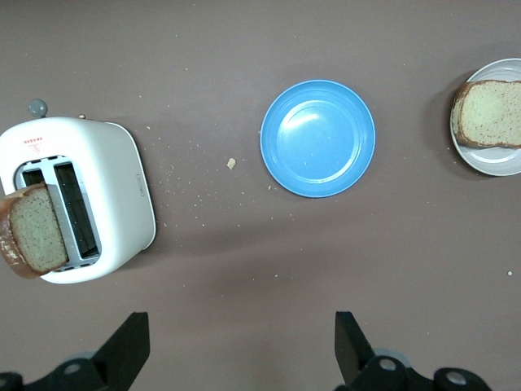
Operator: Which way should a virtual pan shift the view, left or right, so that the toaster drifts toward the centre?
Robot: left
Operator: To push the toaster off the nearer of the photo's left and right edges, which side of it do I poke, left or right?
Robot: right
